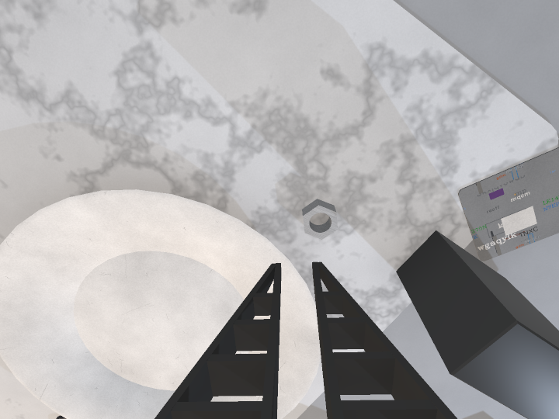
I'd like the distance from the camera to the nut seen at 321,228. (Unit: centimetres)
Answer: 20.1
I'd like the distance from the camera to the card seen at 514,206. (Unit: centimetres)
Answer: 19.8
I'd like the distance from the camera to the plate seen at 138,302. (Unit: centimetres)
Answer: 22.7
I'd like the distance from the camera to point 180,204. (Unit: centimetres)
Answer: 18.2
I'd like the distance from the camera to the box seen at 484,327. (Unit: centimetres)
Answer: 14.3
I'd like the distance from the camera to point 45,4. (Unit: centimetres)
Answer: 16.2
